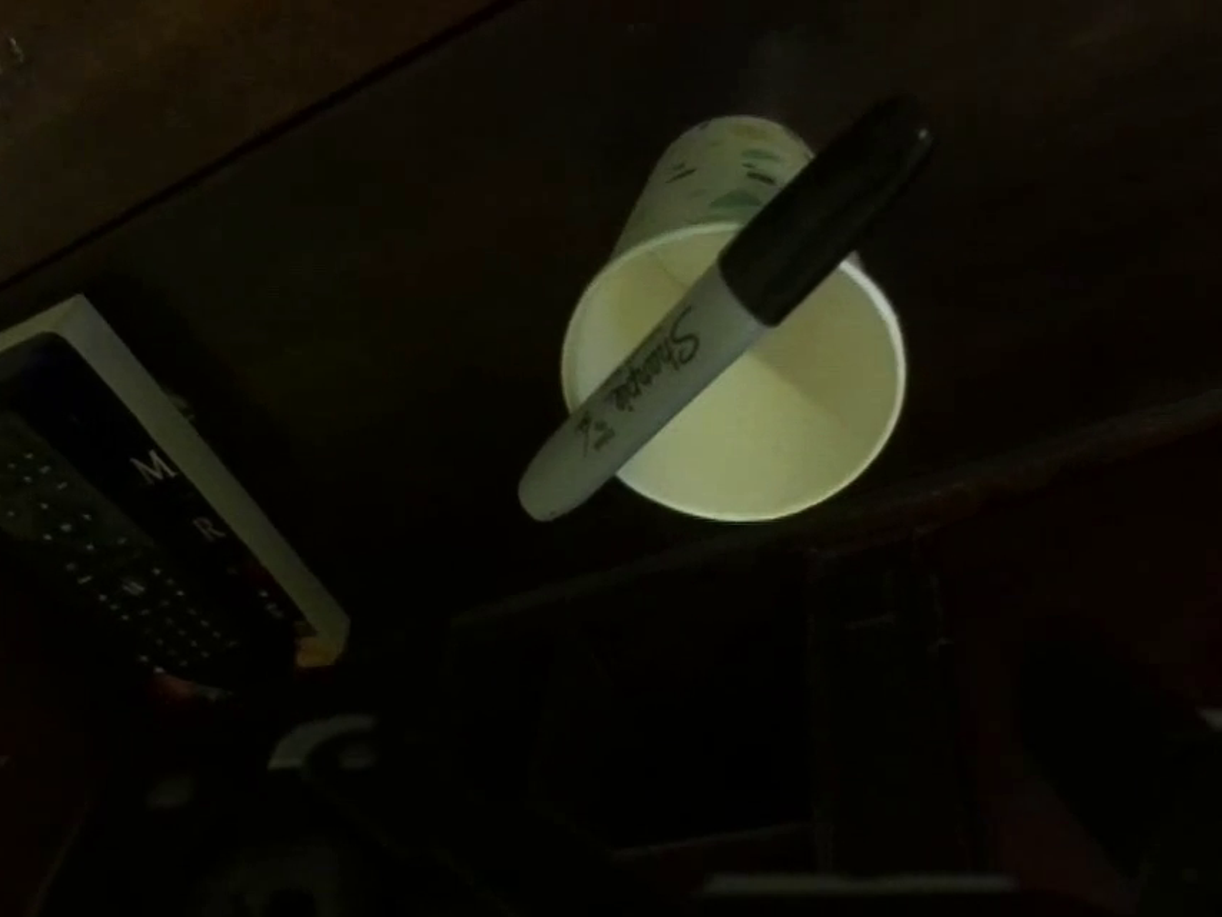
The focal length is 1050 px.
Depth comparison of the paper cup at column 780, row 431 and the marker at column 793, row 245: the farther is the paper cup.
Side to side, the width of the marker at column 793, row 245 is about 19 mm.
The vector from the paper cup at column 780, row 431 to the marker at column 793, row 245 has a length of 75 mm.
